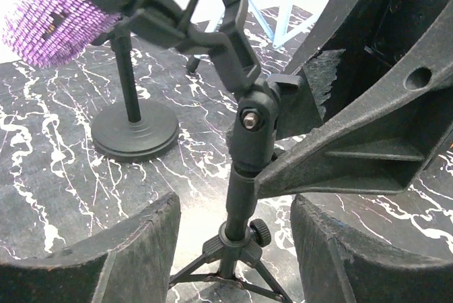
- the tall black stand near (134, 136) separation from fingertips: 0.25 m
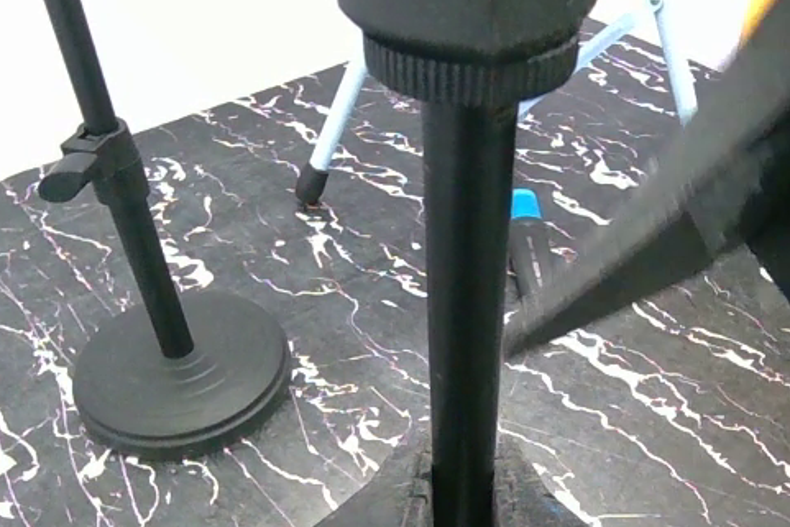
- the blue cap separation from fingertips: 0.37 m
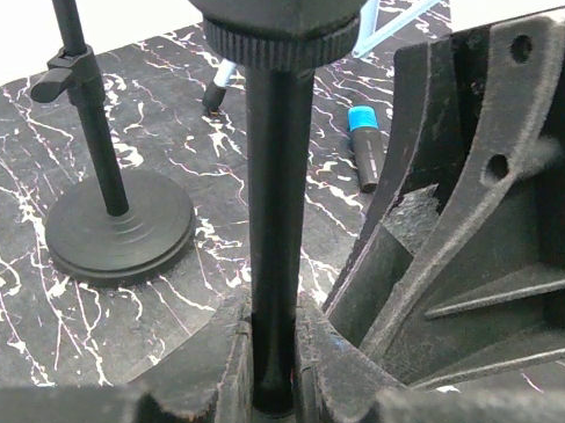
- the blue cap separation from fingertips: 0.36 m
